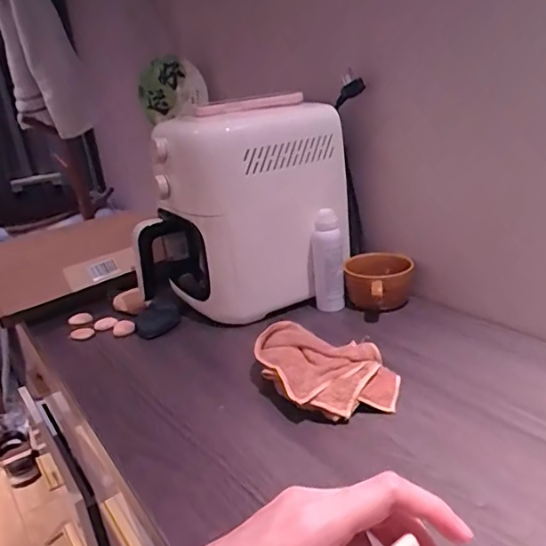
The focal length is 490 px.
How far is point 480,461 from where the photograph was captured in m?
0.453

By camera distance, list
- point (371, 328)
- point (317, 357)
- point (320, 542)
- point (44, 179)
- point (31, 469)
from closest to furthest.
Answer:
point (320, 542) < point (317, 357) < point (371, 328) < point (31, 469) < point (44, 179)

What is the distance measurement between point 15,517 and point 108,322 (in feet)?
3.281

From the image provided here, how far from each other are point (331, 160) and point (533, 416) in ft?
1.374

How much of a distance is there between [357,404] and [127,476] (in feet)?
0.796

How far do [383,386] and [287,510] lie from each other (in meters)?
0.321

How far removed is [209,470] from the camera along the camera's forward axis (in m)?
0.474

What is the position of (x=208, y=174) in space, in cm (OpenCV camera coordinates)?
(-8.6, -13.1, 66.1)

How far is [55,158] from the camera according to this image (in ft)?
4.589

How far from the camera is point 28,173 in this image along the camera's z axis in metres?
1.578

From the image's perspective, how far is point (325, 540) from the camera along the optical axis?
8.70 inches

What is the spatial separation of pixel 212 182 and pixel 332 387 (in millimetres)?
315

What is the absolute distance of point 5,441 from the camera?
4.938 feet

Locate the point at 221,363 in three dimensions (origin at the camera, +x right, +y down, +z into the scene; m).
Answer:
(-0.066, 0.117, 0.640)

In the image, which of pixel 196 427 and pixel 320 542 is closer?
pixel 320 542

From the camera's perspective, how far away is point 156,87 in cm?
105.7

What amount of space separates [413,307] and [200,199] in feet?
1.151

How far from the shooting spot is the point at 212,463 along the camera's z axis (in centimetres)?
47.8

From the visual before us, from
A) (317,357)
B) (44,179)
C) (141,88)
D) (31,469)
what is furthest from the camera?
(44,179)

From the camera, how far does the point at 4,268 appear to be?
2.945ft

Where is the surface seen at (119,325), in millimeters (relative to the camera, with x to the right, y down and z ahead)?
(-237, 82, 763)

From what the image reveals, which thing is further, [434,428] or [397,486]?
[434,428]
